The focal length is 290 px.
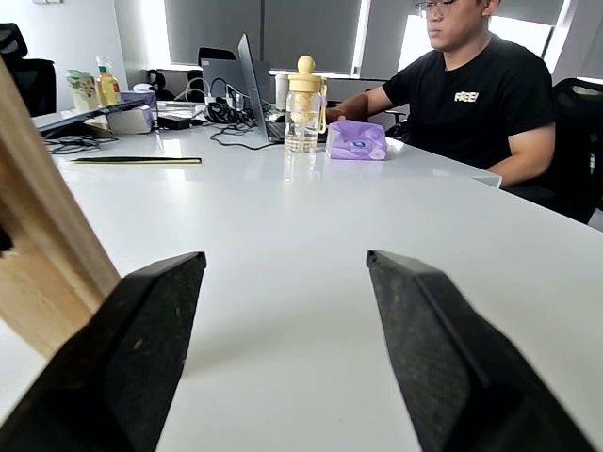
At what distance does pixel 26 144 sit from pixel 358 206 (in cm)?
33.6

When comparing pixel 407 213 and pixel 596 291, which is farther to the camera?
pixel 407 213

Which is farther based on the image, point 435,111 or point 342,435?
point 435,111

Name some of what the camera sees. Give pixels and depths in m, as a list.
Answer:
- leg [38, 244]: 0.081 m
- seated person [470, 103]: 0.813 m

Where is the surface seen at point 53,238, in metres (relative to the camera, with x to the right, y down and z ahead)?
(-0.069, -0.001, 0.082)

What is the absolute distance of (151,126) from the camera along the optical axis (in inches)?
31.34

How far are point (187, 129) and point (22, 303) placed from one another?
2.871 ft

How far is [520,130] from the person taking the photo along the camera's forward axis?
0.766 m

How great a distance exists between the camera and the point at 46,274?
89 mm

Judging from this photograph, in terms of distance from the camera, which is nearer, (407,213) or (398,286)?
(398,286)

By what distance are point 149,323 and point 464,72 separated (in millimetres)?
1042

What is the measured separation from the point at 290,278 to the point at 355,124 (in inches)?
19.78

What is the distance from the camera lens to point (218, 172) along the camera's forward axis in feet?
1.570

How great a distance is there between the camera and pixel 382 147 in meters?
0.609

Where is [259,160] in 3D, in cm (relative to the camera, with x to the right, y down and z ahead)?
(-7.0, -16.3, 57.0)

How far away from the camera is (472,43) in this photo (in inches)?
30.83

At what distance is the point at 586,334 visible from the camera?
18.6 centimetres

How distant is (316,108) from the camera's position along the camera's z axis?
624 millimetres
